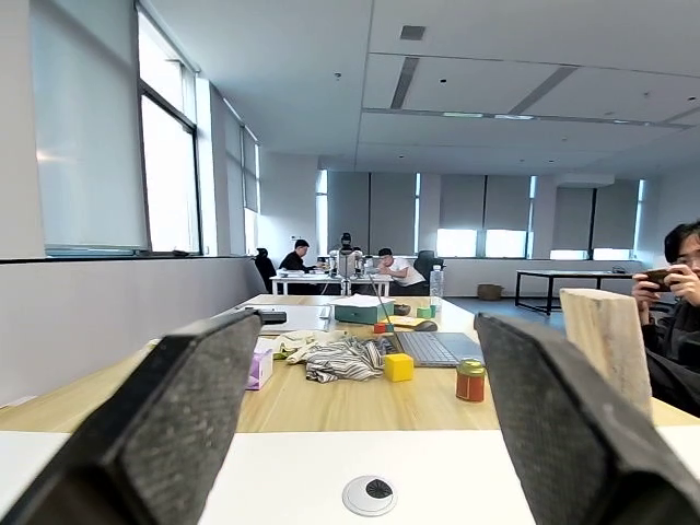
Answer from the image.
farther from lens, pixel (123, 499) or pixel (346, 423): pixel (346, 423)
pixel (321, 374) ↔ pixel (560, 430) distance (centimeters): 65
camera range to pixel (560, 430) (centimeters): 6
camera range to pixel (330, 422) (centimeters): 52
